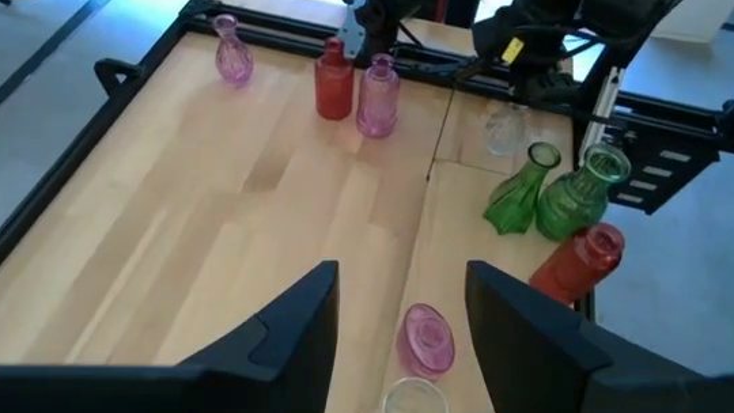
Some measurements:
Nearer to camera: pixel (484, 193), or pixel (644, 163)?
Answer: Pixel (484, 193)
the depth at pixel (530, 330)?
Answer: 2.9 inches
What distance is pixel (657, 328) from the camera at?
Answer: 56.1 inches
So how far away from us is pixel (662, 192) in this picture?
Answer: 32.2 inches
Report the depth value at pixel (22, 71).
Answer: 74.2 inches
